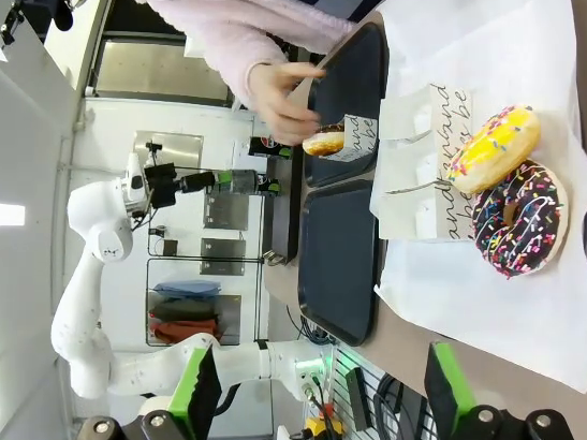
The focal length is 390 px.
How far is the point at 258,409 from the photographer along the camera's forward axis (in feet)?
12.722

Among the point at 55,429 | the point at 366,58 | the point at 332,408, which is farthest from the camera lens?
the point at 55,429

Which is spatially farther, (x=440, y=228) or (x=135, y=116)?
(x=135, y=116)

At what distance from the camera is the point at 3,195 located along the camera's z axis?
2.365m

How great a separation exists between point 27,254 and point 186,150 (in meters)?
1.833

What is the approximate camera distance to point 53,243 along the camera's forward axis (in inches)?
128.27

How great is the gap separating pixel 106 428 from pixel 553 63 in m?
0.354

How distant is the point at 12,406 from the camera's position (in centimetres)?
225.7

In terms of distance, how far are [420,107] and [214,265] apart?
11.904 feet

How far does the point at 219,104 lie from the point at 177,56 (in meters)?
0.715

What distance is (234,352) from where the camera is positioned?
39.41 inches

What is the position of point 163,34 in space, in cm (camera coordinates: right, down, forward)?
(-138.2, -195.8, 365.2)

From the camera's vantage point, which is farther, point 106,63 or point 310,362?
point 106,63

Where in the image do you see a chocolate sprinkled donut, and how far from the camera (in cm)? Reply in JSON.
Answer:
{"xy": [518, 217], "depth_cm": 25.3}

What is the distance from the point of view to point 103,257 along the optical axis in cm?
72.9

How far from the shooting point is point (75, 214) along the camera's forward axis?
0.699m

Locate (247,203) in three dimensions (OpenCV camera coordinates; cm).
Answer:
(-46.6, -16.9, 390.9)

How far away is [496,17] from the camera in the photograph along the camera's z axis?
0.307m

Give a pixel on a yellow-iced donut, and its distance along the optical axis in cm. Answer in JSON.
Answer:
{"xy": [497, 148], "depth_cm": 24.0}
